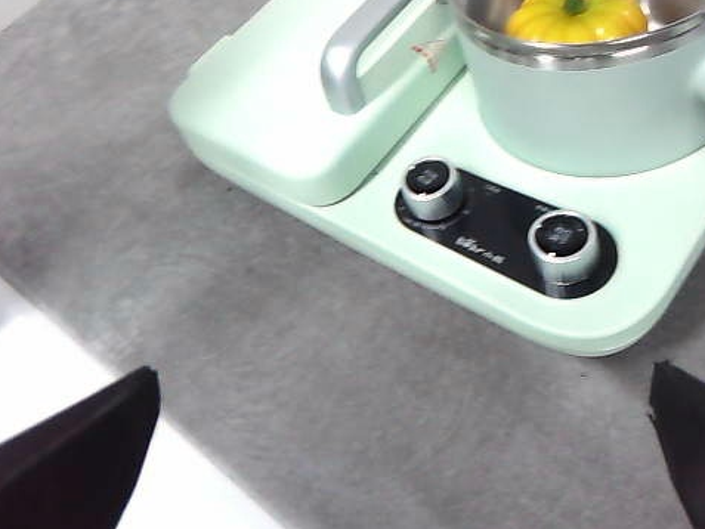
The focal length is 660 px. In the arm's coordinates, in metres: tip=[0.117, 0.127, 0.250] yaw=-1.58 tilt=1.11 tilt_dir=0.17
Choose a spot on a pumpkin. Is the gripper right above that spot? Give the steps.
Pumpkin: at (577, 12)
Where the gripper would land: below the picture
Offset right in the picture ~ 0.058 m
Offset up in the picture ~ 0.274 m
Picture right, in the arm's axes = (cos(yaw), sin(yaw)) = (cos(-1.58), sin(-1.58)) = (-0.009, -1.000)
Picture up, in the arm's axes = (-sin(yaw), cos(yaw)) = (1.000, -0.009)
Move = offset right * picture right + offset up * picture up = 0.058 * (-0.009, -1.000) + 0.274 * (1.000, -0.009) = (0.273, -0.060) m
Goal = tip + move = (0.117, 0.127) + (0.273, -0.060) = (0.390, 0.067) m
Length of the move = sqrt(0.273**2 + (-0.060)**2) = 0.280 m
Lined up (within 0.02 m)? 0.280 >= 0.02, so no
